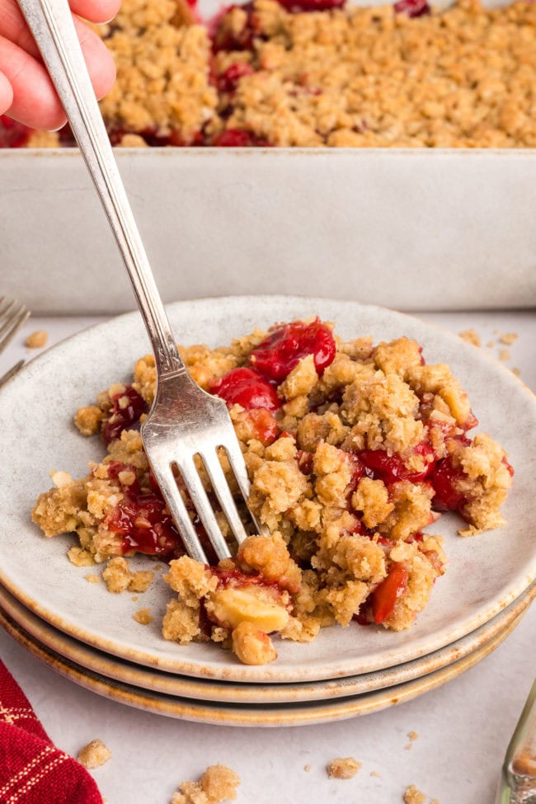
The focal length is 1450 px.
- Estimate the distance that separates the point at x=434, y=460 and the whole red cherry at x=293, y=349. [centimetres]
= 5.1
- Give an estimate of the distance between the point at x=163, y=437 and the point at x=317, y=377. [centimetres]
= 4.7
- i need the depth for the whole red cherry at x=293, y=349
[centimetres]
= 38.7
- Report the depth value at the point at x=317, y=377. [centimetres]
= 38.2
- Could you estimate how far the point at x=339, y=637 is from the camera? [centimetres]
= 33.8
